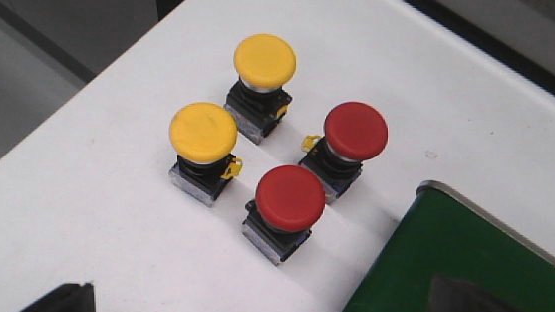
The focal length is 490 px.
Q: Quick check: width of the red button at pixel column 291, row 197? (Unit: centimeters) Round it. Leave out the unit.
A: 4
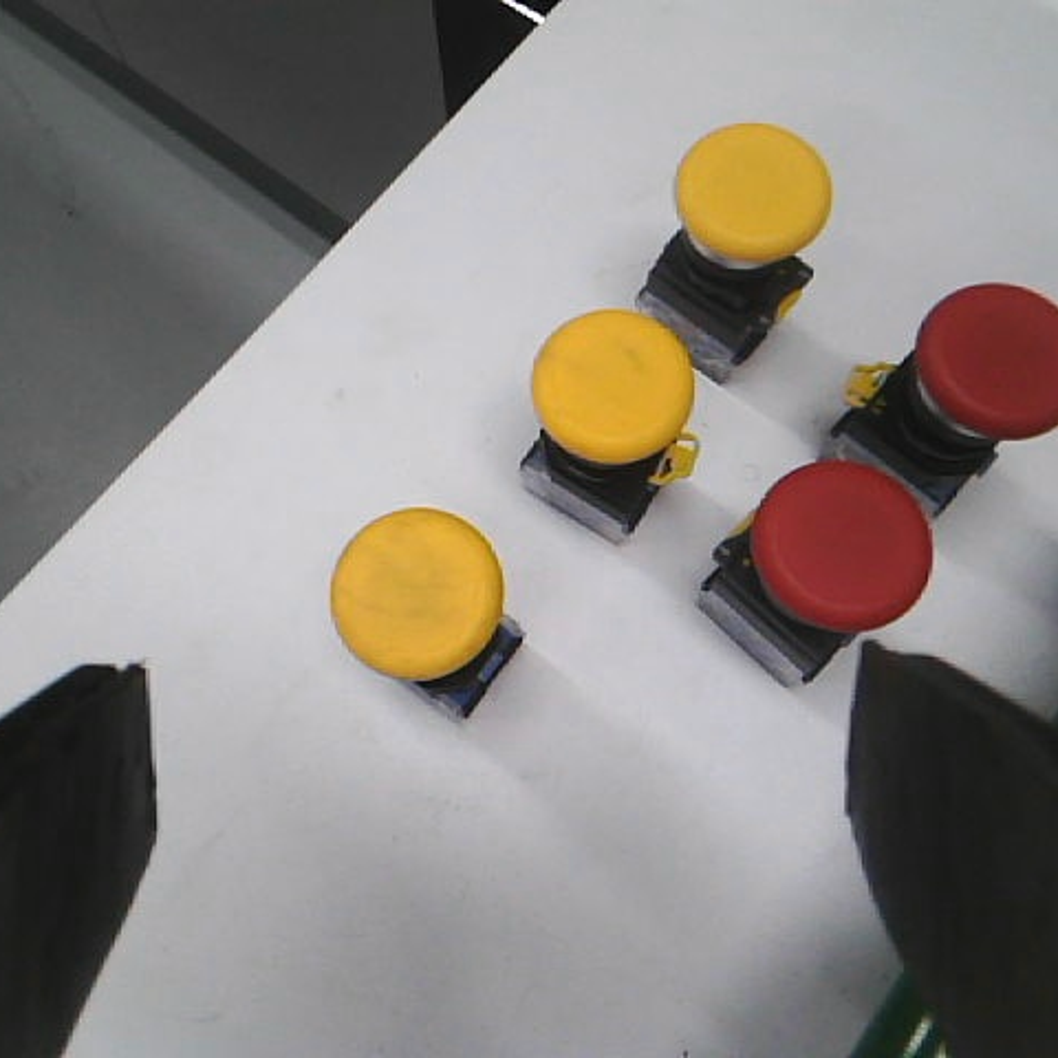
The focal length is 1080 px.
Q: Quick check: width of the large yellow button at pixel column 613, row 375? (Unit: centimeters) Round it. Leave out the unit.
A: 4
